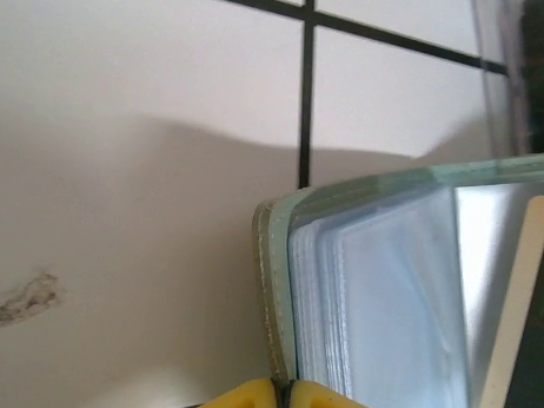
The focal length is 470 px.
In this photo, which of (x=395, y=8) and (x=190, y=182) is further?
(x=395, y=8)

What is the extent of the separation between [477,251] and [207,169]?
82 mm

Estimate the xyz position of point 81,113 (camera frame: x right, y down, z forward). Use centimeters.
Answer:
(-3.9, -1.8, 9.7)

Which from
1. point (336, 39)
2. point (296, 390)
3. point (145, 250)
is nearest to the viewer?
point (296, 390)

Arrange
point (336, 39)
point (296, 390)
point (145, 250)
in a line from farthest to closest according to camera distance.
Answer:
point (336, 39) > point (145, 250) > point (296, 390)

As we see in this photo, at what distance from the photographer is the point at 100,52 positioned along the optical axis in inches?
3.90

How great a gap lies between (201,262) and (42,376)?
4.1 cm

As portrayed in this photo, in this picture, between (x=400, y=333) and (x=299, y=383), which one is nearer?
(x=299, y=383)

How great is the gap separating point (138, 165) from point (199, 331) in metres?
0.04

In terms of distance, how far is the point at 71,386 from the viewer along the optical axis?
0.314ft

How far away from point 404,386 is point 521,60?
12.2 centimetres

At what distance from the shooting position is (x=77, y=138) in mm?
97

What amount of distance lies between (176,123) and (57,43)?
2.8cm

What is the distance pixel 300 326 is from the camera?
90 millimetres

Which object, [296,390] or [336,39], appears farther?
[336,39]

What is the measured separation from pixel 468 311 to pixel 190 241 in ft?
0.28

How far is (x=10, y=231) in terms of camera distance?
0.09 m

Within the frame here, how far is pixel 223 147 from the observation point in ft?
0.37

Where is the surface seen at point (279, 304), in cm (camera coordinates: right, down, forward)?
(0.1, 1.9, 8.9)

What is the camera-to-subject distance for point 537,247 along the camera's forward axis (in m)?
0.13

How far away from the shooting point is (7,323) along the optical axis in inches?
3.55

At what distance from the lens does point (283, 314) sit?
0.291 feet

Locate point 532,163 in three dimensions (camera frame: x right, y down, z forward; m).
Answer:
(0.075, -0.012, 0.133)
